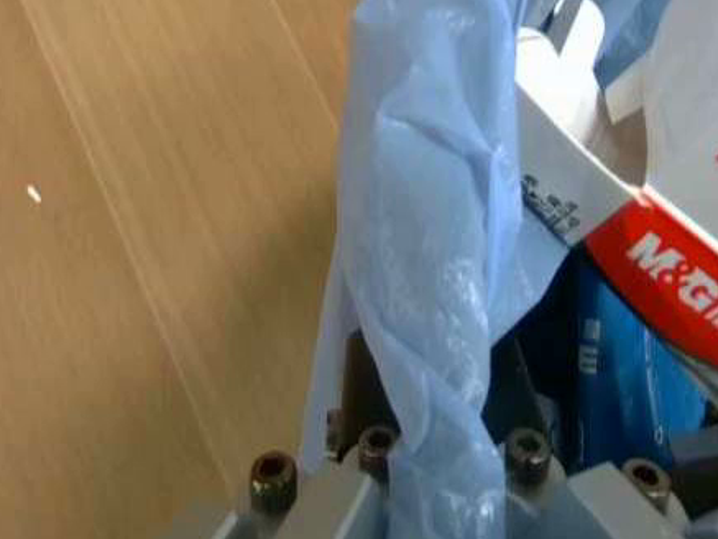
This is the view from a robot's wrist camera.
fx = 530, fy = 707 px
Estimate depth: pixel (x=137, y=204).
35.7 cm.
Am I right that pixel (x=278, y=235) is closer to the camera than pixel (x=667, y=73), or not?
No.
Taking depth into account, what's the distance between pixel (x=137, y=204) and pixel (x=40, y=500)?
14.7 cm.
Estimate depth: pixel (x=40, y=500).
31.1 cm.
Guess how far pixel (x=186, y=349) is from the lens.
33.8 cm.
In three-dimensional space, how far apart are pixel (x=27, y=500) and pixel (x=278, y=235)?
19.0 cm.
